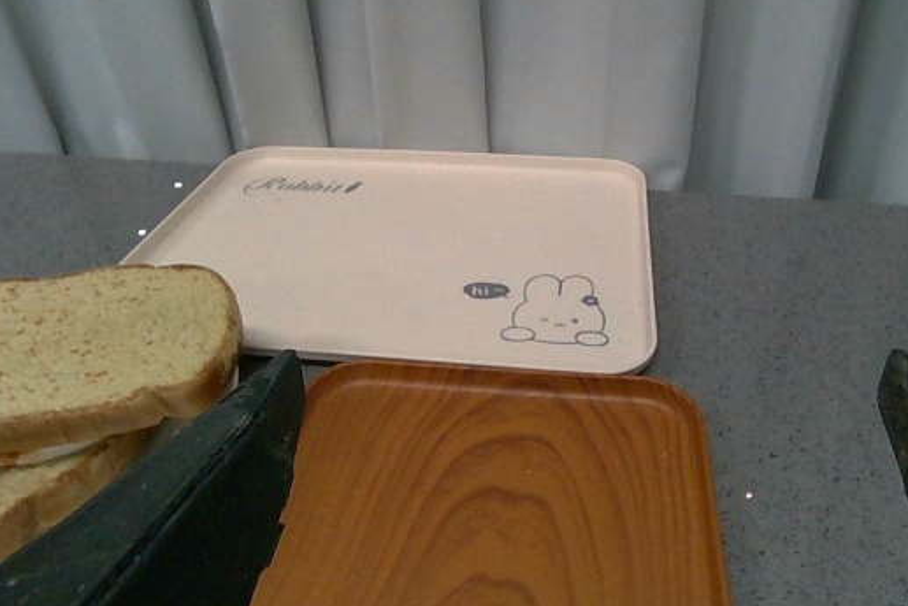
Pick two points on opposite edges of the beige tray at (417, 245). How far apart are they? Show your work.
Real span ≈ 38.5 cm
Edges: (138, 242), (652, 269)
Apparent span = √((652 - 138)² + (269 - 242)²) = 515 px
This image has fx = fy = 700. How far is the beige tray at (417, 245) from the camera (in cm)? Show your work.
Distance = focal length · real span / apparent span = 700 · 38.5 / 515 = 52.3 cm
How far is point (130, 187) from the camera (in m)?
0.628
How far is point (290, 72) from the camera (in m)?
0.602
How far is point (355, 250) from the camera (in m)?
0.538
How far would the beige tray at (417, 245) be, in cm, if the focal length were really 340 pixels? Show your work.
Distance = focal length · real span / apparent span = 340 · 38.5 / 515 = 25.4 cm
